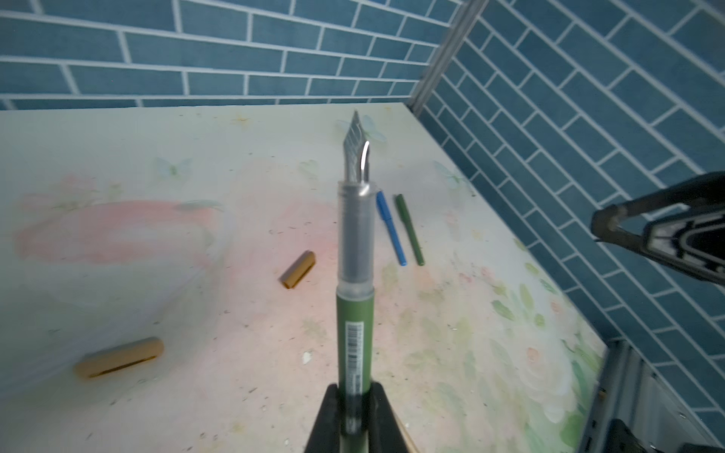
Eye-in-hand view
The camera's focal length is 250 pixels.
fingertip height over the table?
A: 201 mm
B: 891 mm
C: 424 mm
A: 201 mm
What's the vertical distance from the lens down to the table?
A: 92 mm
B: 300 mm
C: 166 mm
B: 300 mm
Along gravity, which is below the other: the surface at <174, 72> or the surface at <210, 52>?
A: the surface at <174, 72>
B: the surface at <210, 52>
A: the surface at <174, 72>
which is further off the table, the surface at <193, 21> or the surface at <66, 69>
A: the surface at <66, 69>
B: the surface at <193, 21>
B: the surface at <193, 21>
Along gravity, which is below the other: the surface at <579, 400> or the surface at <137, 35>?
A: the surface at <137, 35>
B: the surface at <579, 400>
B: the surface at <579, 400>
